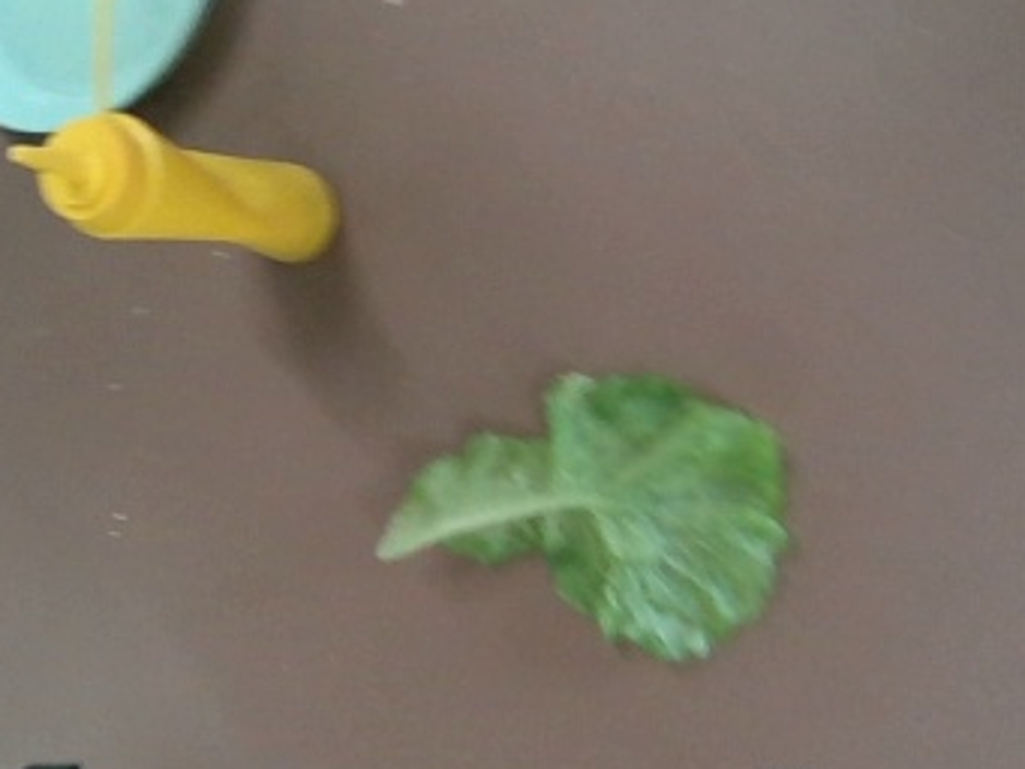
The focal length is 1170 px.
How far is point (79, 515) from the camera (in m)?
0.61
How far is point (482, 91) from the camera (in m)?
0.52
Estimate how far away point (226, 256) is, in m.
0.57
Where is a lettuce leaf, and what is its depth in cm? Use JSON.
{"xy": [620, 509], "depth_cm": 48.2}
